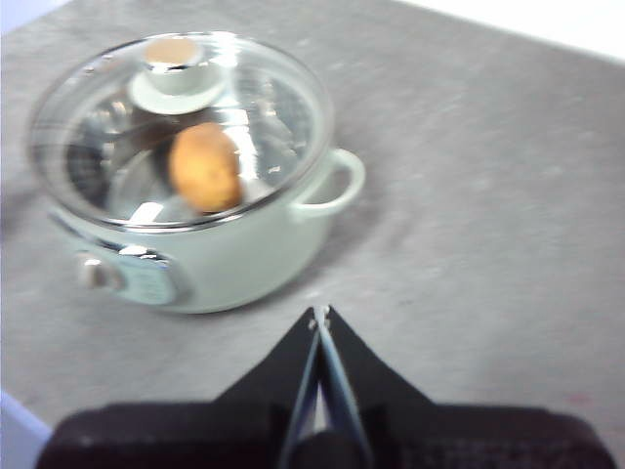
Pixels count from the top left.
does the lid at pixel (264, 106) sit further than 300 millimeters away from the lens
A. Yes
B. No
A
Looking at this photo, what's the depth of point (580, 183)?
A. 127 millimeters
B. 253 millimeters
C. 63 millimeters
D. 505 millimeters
D
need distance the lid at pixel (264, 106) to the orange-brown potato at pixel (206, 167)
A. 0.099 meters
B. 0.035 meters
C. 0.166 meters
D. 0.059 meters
A
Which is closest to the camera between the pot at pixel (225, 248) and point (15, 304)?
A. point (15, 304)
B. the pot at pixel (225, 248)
B
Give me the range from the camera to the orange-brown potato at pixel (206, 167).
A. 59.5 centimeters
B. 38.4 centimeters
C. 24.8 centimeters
B
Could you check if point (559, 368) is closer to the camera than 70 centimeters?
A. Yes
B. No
A
